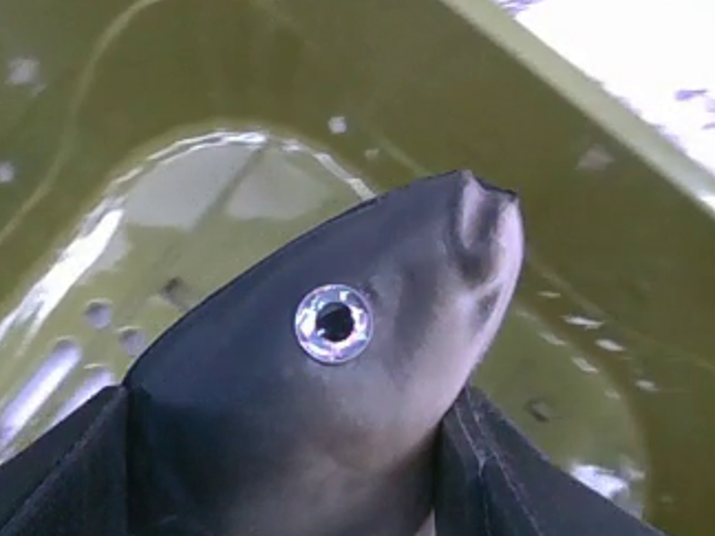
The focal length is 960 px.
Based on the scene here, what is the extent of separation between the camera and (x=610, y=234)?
0.270m

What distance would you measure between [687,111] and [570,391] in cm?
13.4

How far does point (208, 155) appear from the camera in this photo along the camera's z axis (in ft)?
1.176

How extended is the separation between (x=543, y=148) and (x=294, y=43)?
8.6 centimetres

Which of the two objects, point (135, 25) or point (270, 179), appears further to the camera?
point (270, 179)

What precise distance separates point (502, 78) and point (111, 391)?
0.447ft

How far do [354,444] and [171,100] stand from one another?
0.228 m

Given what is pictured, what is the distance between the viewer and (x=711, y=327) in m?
0.271

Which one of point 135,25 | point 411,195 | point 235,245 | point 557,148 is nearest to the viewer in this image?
point 411,195

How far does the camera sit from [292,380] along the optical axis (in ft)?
0.409

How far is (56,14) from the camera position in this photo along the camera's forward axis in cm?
24.6

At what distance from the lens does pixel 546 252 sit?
311mm

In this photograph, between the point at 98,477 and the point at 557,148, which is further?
the point at 557,148

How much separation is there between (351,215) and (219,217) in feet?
0.750

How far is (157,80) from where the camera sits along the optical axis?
31.2cm

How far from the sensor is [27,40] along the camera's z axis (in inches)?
9.65

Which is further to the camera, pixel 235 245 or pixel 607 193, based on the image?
pixel 235 245

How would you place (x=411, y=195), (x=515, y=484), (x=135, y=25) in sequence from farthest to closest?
(x=135, y=25) > (x=411, y=195) > (x=515, y=484)

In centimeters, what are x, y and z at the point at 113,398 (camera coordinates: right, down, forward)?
(-3.4, 1.8, 13.2)

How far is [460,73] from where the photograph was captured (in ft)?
0.814

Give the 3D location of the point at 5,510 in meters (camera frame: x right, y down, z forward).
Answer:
(-0.034, 0.024, 0.091)

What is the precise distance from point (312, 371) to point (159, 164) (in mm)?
247

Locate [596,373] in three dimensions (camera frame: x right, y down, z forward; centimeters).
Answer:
(8.9, 4.0, 35.9)
